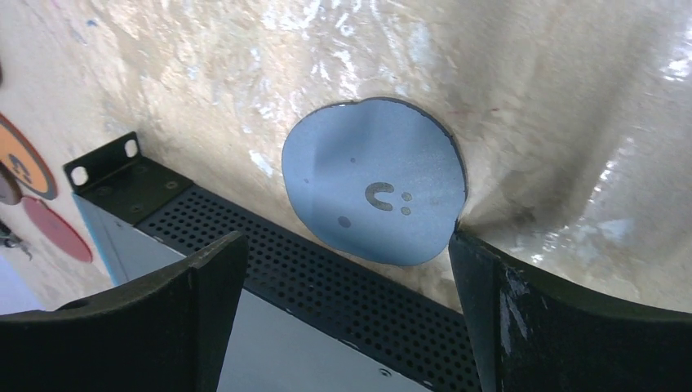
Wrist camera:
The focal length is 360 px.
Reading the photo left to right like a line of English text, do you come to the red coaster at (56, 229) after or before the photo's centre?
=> before
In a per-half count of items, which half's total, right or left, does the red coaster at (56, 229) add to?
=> left
